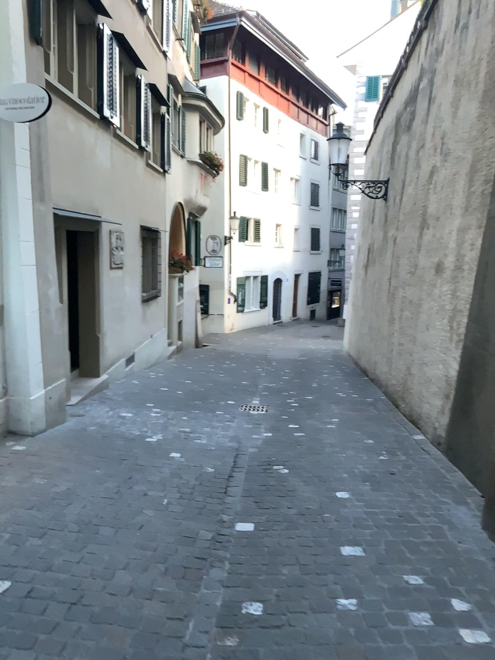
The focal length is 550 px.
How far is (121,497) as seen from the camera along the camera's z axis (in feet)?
11.3

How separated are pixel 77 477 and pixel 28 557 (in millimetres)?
1154

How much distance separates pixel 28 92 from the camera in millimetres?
4453

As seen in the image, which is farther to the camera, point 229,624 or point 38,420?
point 38,420

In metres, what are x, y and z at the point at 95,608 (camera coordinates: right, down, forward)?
(-0.61, 1.16, 2.23)

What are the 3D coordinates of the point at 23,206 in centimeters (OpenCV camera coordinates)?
(-186, -97, 459)

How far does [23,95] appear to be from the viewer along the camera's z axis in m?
4.39

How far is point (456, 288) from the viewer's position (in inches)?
183

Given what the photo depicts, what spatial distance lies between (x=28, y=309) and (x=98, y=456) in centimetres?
143

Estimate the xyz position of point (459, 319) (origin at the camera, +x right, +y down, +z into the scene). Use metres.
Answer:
(1.74, -0.02, 4.50)

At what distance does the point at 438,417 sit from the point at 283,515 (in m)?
1.97

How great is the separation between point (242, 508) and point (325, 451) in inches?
56.2

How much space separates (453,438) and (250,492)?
1.75m

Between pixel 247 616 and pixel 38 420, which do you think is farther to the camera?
pixel 38 420

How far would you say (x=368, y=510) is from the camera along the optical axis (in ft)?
11.0

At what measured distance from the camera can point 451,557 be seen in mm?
2752

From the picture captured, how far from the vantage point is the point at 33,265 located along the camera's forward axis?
15.8 feet

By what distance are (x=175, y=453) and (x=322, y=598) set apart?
231 centimetres

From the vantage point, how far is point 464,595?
239cm

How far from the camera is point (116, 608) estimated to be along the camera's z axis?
2.25 m
